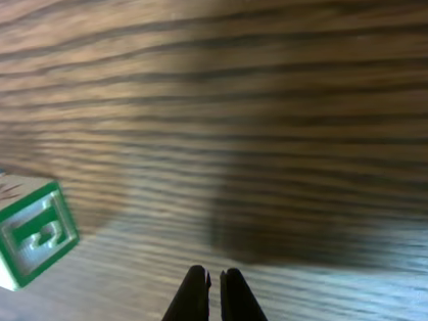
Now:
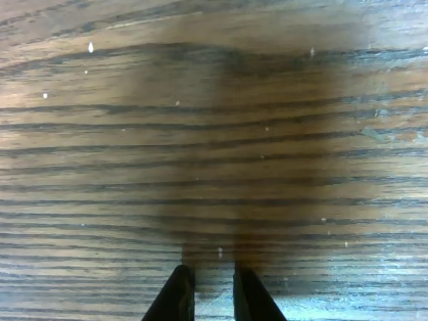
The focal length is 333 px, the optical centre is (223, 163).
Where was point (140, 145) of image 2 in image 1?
[382, 59]
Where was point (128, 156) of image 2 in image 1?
[359, 77]
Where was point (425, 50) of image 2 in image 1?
out of view
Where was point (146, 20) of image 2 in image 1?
out of view
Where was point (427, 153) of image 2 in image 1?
out of view
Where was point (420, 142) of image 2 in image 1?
out of view
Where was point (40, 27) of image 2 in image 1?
out of view
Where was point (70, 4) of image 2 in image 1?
out of view
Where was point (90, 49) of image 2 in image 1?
out of view
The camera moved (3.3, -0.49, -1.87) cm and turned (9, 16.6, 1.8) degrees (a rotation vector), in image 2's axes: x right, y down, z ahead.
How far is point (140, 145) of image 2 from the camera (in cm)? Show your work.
Same point in image 1: (382, 59)
Lens distortion: small
With the camera's turn undone = (382, 59) rotated by (-9, -16.6, -1.8) degrees = (270, 118)
Disparity in x = 270 - 140 = 130 px
Pixels from centre = 270 - 223 = 47 px
Depth = (focal length · move right - pixels from centre · move ahead) / disparity = (333 · 3.3 - 47 · (-1.87)) / 130 = (1098.9 - (-87.89)) / 130 = 1186.79 / 130 = 9.1 cm
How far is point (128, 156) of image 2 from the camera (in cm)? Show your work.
Same point in image 1: (359, 77)
Lens distortion: small
With the camera's turn undone = (359, 77) rotated by (-9, -16.6, -1.8) degrees = (252, 133)
Disparity in x = 252 - 128 = 124 px
Pixels from centre = 252 - 223 = 29 px
Depth = (focal length · move right - pixels from centre · move ahead) / disparity = (333 · 3.3 - 29 · (-1.87)) / 124 = (1098.9 - (-54.23)) / 124 = 1153.13 / 124 = 9.3 cm
